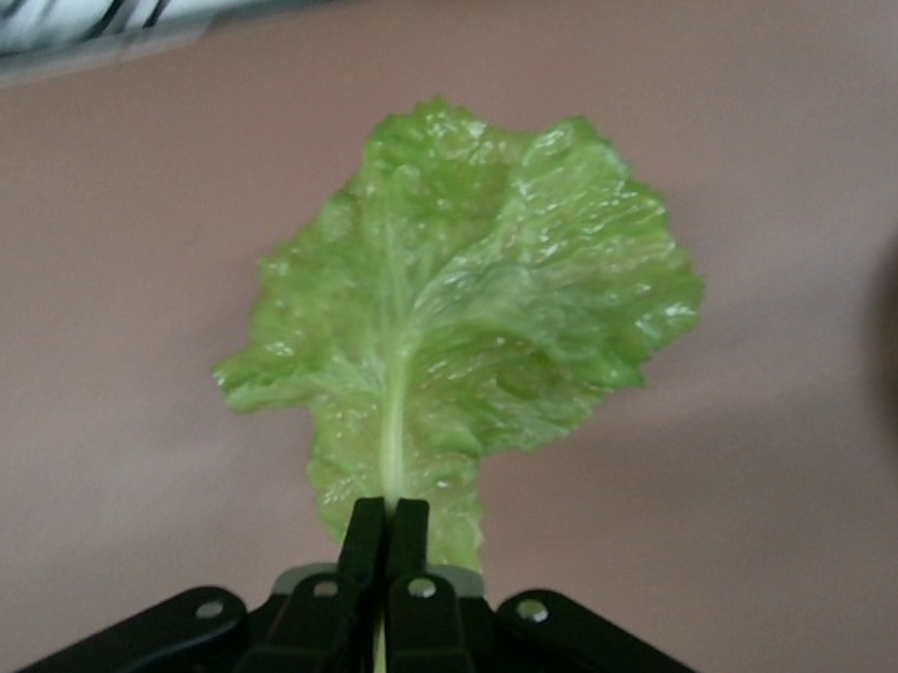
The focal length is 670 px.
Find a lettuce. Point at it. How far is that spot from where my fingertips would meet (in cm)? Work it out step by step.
Where the fingertips would meet: at (389, 562), depth ≈ 16.4 cm
Lettuce: at (471, 323), depth ≈ 16.7 cm
Ahead = object depth − fingertip depth = 16.7 − 16.4 = 0.3 cm
Right of the fingertips ≈ 2.0 cm
Down from the fingertips ≈ -5.9 cm
Straight-line distance = √(ahead² + right² + down²) = √(0.3² + 2.0² + (-5.9)²) = 6.2 cm
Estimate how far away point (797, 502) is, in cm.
29.9
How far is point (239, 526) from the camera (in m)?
0.299
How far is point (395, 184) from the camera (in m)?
0.178
